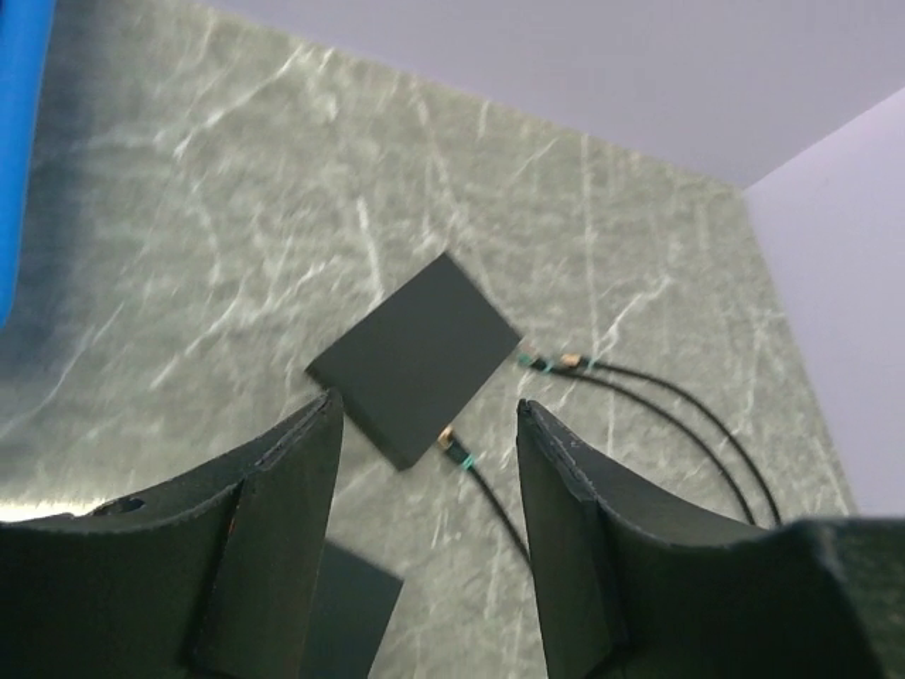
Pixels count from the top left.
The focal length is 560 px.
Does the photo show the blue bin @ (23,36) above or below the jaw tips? Above
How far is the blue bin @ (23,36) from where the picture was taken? Roughly 0.252 m
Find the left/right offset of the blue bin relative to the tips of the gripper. Left 0.192 m
